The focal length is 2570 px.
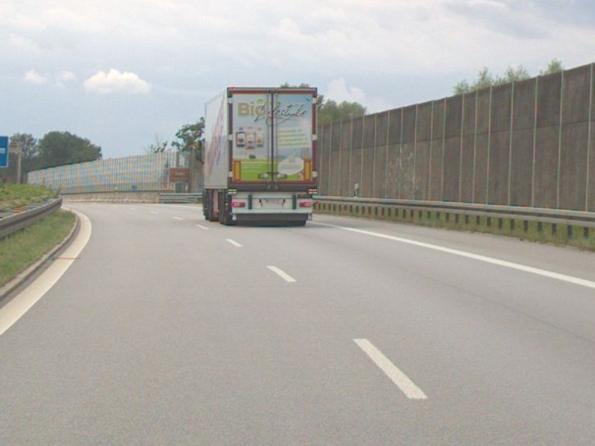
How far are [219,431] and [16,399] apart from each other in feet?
7.87

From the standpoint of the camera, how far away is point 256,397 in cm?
1721

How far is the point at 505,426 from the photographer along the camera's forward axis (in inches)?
601

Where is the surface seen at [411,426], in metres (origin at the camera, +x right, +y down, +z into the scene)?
(0.68, 1.20, 15.26)

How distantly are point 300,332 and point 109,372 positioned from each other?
15.9ft

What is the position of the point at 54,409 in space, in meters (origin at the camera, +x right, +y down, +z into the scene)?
(-1.54, 1.17, 16.26)

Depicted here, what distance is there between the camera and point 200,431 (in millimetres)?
14943

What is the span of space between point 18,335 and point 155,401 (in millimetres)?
6803

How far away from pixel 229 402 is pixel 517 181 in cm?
6166

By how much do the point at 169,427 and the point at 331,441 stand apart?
109 centimetres

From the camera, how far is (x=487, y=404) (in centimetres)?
1665

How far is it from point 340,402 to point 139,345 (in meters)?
5.56

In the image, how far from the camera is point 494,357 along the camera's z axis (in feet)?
68.3

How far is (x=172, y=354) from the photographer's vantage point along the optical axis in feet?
69.3

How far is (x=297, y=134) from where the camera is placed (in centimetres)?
7295

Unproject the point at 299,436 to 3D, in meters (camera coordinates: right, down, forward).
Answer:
(0.01, 1.21, 14.69)

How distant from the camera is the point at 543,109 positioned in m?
73.9

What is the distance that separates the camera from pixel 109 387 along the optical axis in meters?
17.8
